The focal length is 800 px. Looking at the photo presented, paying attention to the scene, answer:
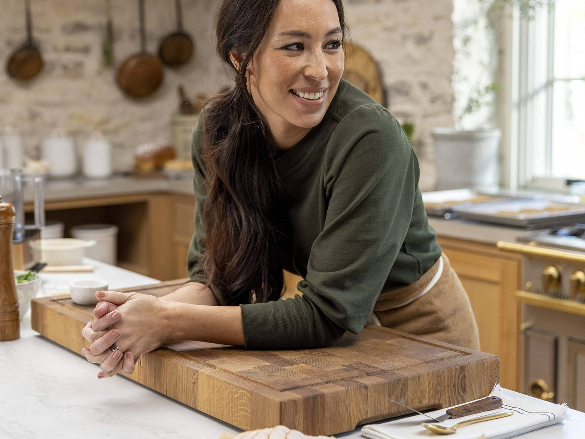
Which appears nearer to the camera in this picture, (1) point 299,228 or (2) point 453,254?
(1) point 299,228

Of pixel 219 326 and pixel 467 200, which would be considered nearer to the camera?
pixel 219 326

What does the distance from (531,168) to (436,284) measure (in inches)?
84.7

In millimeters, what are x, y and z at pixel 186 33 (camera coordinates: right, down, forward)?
(-653, -1152, 4931)

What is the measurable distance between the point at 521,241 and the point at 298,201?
1261 mm

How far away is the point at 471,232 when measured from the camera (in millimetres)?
2769

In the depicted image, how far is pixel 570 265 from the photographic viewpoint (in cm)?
243

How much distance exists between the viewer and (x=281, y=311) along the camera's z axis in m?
1.38

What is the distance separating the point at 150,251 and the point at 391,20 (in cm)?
173

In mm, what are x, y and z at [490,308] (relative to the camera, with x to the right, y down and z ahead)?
(680, 306, 2751)

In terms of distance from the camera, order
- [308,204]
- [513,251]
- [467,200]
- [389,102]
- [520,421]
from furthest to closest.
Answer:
[389,102] > [467,200] > [513,251] > [308,204] > [520,421]

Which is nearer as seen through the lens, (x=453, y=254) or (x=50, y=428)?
(x=50, y=428)

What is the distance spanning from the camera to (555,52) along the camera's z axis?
3.53m

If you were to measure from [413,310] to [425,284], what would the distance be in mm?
58

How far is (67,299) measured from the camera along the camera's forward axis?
1.72 m

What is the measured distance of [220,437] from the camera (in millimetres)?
1026

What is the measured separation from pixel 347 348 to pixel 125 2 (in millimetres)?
3777

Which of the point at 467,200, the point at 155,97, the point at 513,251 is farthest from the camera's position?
the point at 155,97

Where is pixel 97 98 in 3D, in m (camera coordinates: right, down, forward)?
(-1.14, -0.70, 4.64)

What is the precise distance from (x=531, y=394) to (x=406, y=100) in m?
1.69

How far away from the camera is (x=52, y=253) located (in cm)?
231

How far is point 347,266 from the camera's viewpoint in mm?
1381

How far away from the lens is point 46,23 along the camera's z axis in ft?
14.5
